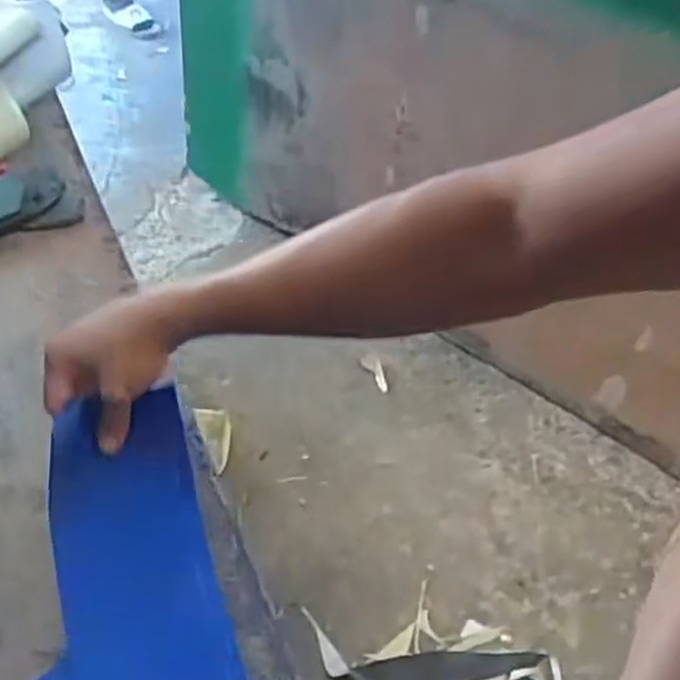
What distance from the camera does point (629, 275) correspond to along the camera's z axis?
1.245 feet

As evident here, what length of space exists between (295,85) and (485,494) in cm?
99.3

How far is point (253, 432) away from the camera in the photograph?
1.684 m

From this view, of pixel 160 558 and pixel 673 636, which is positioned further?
pixel 160 558

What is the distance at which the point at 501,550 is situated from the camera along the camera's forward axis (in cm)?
160.3

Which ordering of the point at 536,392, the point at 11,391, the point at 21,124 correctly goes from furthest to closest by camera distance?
the point at 536,392
the point at 21,124
the point at 11,391

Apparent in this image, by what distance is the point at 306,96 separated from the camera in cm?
182.7

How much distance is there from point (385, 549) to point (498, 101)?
896mm

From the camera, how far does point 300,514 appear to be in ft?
5.203

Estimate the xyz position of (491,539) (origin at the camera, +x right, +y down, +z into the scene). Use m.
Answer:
(0.309, 0.418, 1.619)

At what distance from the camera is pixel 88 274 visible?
2.514ft

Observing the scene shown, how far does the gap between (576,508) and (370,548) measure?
466 millimetres

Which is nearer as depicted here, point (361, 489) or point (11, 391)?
point (11, 391)

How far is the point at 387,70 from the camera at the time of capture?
1727 mm

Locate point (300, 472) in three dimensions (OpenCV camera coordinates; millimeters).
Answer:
(-88, 291, 1658)

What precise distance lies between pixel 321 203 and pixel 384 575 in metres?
0.976

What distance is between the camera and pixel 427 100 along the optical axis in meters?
1.604

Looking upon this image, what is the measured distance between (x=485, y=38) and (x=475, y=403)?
755 mm

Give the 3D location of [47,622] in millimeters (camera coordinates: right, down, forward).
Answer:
(-213, 206, 530)

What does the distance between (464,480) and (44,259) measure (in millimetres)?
1157

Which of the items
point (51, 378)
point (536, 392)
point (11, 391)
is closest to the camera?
point (51, 378)

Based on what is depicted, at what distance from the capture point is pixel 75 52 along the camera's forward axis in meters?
2.626

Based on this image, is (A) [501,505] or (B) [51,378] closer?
(B) [51,378]
